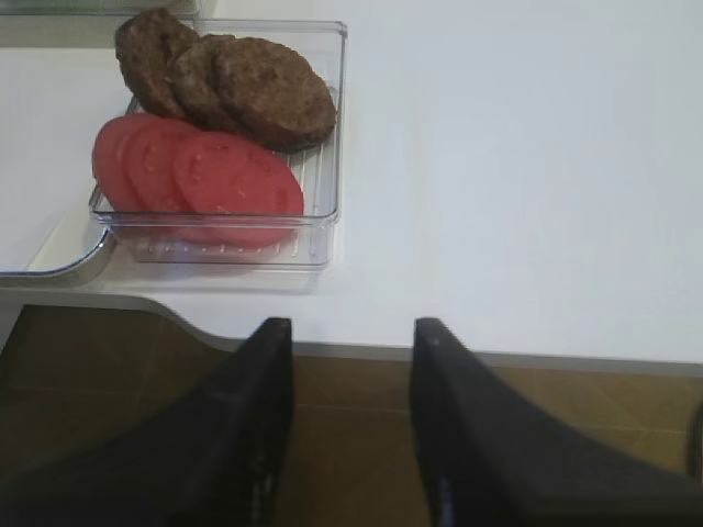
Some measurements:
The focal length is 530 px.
The real-world distance between the spot at pixel (x=82, y=334) and the spot at pixel (x=353, y=176) is approximately 111.7 centimeters.
Along the camera's viewing axis, the spot at pixel (x=82, y=334) is 125.8 centimeters out.
From the viewpoint of this photo, the spot at pixel (x=30, y=237) is 33.3 centimeters away.
From the spot at pixel (x=30, y=237) to the spot at pixel (x=633, y=337) it is 36.1 centimeters.
Seen from the camera, the spot at pixel (x=353, y=176) lies at a depth of 37.3 centimeters.
